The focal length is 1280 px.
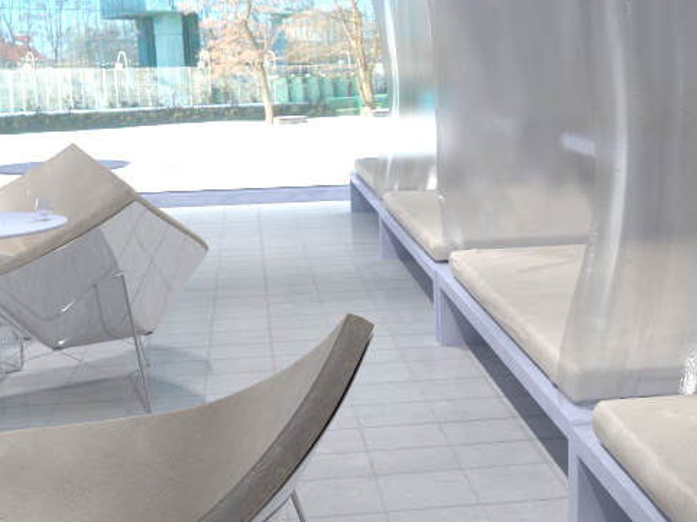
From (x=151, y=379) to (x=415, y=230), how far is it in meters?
1.54

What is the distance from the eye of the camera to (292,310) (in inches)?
235

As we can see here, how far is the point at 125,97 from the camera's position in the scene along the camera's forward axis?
11.6 m

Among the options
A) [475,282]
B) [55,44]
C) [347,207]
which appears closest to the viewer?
[475,282]

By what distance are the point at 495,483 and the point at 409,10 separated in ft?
13.8

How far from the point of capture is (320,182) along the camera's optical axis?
11882 mm

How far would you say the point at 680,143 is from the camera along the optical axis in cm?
290

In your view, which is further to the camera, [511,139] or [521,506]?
[511,139]

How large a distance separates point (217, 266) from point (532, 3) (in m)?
2.87

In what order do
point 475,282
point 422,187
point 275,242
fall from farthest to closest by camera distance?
point 275,242
point 422,187
point 475,282

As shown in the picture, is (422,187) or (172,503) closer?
(172,503)

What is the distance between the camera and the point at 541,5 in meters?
5.03

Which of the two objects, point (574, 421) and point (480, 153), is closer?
point (574, 421)

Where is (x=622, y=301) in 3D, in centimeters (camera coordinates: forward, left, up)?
(291, -63, -9)

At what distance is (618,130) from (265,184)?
9062 millimetres

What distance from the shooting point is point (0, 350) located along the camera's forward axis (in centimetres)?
539

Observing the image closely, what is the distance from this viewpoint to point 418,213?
20.2ft

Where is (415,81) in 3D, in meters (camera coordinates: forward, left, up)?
(7.25, -0.38, 1.01)

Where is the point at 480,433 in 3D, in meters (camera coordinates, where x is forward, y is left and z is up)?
(3.95, -0.41, -0.53)

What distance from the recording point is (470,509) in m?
3.30

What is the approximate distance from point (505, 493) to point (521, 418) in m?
0.71

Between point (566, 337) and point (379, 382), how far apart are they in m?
1.70

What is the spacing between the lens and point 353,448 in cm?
385
